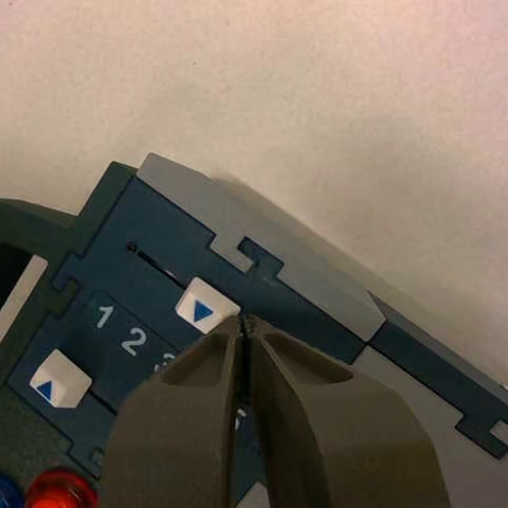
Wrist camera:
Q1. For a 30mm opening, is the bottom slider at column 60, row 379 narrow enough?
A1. Yes

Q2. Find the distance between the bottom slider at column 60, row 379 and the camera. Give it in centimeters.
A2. 16.0cm

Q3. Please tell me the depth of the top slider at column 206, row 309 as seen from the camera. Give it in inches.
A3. 6.2in

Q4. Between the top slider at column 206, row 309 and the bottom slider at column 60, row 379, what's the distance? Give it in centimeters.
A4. 5.8cm

